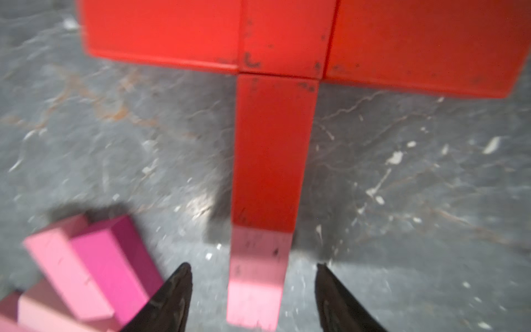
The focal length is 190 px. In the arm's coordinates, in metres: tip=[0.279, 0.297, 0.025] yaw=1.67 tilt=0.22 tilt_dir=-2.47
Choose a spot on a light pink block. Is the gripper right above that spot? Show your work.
Light pink block: pixel (254, 288)
Where the gripper would land: (257, 271)
Gap right in the image ≈ -0.001 m
Gap up in the image ≈ -0.010 m
Image right, in the arm's axes = (cos(yaw), sin(yaw)) = (cos(1.67), sin(1.67)) = (-0.099, 0.995)
Image up, in the arm's axes = (-sin(yaw), cos(yaw)) = (-0.995, -0.099)
Move = gap right × image right + gap up × image up = -0.001 × (-0.099, 0.995) + (-0.010) × (-0.995, -0.099) = (0.010, 0.000) m
Goal = tip + move = (0.279, 0.297) + (0.010, 0.000) = (0.289, 0.297) m
Length of the move = √(0.010² + 0.000²) = 0.010 m
Lined up (within 0.02 m)? 0.010 < 0.02, so yes
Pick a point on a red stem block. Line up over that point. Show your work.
Red stem block: pixel (273, 149)
Where the gripper would land: (257, 271)
Gap right in the image ≈ 0.006 m
Gap up in the image ≈ 0.061 m
Image right, in the arm's axes = (cos(yaw), sin(yaw)) = (cos(1.67), sin(1.67)) = (-0.099, 0.995)
Image up, in the arm's axes = (-sin(yaw), cos(yaw)) = (-0.995, -0.099)
Move = gap right × image right + gap up × image up = 0.006 × (-0.099, 0.995) + 0.061 × (-0.995, -0.099) = (-0.061, 0.000) m
Goal = tip + move = (0.279, 0.297) + (-0.061, 0.000) = (0.218, 0.297) m
Length of the move = √((-0.061)² + 0.000²) = 0.061 m
Lined up before moving (within 0.02 m)? 0.061 ≥ 0.02, so no
